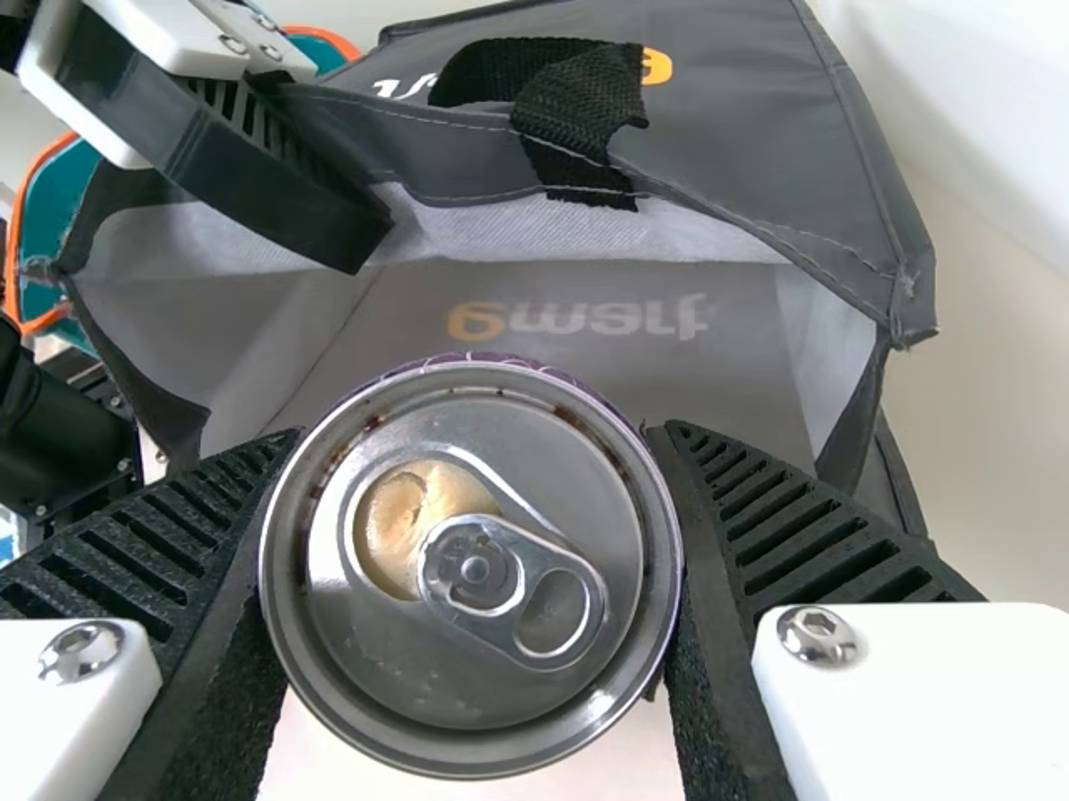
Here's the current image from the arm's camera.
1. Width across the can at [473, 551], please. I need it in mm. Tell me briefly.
Approximately 54 millimetres.
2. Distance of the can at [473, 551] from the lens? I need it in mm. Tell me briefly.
84 millimetres from the camera.
